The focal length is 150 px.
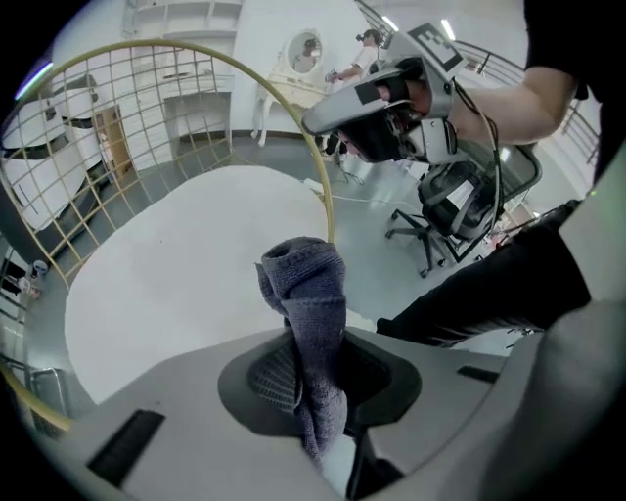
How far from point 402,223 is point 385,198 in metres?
0.415

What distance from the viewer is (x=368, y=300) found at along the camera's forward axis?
71.3 cm

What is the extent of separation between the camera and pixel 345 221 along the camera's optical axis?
3.400 feet

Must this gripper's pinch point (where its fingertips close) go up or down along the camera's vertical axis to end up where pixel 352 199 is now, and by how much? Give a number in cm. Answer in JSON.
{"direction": "up", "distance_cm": 53.3}

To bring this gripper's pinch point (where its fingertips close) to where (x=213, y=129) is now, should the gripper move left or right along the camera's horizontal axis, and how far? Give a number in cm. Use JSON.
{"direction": "left", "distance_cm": 127.5}

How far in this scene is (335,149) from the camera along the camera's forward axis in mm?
1751

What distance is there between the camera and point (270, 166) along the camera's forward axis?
4.021 ft

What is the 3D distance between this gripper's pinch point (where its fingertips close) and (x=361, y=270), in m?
0.753

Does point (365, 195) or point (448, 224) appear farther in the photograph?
point (365, 195)

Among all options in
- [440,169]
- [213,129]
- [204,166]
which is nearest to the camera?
[440,169]

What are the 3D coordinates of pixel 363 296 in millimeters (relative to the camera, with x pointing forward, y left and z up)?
(718, -249, -230)

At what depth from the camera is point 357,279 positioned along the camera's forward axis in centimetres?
77.4

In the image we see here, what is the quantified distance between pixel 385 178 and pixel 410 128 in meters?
2.357

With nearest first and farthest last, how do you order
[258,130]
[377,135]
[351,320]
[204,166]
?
[377,135], [351,320], [204,166], [258,130]

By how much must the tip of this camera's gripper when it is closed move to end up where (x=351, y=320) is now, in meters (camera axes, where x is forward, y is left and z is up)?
(0.471, -0.148, -0.236)

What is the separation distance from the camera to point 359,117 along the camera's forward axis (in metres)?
0.116

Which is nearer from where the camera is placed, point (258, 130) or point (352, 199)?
point (352, 199)

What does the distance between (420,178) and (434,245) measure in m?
3.095

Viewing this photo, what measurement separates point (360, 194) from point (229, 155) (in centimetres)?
138.2

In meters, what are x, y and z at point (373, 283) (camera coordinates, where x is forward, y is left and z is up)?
(0.785, -0.327, -0.175)

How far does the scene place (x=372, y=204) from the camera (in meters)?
1.323

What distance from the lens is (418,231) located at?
1.022 meters

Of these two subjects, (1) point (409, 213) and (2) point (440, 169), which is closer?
(2) point (440, 169)

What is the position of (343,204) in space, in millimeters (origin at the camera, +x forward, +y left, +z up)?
(1168, -240, 388)

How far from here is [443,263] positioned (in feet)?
3.556

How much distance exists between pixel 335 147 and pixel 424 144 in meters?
2.075

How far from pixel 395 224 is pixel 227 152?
71.81 inches
